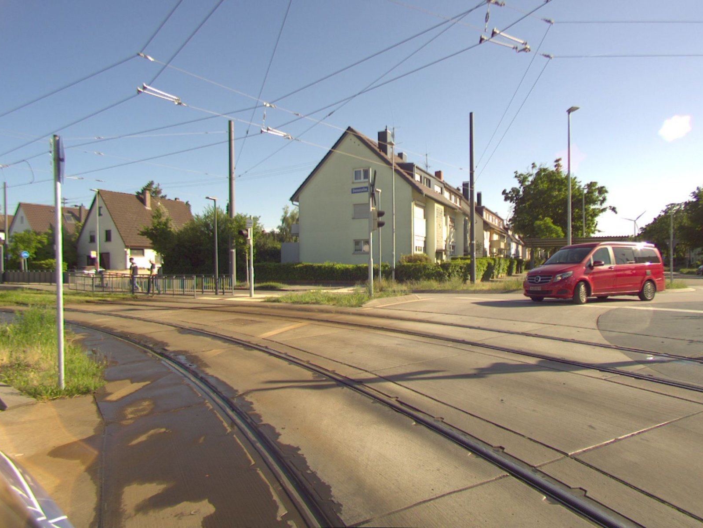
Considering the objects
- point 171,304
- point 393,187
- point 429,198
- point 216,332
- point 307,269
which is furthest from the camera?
point 429,198

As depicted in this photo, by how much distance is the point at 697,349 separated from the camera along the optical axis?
6.25 meters

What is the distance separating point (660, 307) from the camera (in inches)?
423

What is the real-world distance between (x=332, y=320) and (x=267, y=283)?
22.3 metres

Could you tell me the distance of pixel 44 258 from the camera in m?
49.8

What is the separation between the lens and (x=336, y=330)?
30.8 ft

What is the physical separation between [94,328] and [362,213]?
25648 millimetres

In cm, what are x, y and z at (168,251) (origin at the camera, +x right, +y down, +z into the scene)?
(-1569, -109, 3843)

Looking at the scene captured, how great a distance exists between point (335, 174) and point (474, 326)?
2790cm

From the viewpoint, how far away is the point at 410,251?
32.8 metres

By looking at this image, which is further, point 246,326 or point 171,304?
point 171,304

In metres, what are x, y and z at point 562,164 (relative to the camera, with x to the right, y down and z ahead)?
(22.40, -10.23, 45.65)

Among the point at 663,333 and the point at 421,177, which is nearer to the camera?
the point at 663,333

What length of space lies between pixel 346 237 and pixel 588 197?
82.7ft

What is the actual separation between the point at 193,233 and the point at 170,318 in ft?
85.9

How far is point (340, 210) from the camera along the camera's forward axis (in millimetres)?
35427

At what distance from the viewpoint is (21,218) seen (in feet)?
202

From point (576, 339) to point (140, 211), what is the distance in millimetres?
56319

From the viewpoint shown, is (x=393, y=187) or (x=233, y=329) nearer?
(x=233, y=329)

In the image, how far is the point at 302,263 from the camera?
1243 inches

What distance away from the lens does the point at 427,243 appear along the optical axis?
36433 mm

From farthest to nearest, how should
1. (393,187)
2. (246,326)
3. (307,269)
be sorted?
(393,187) → (307,269) → (246,326)

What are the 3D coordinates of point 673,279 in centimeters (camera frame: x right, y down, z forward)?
(1103, 52, 1454)
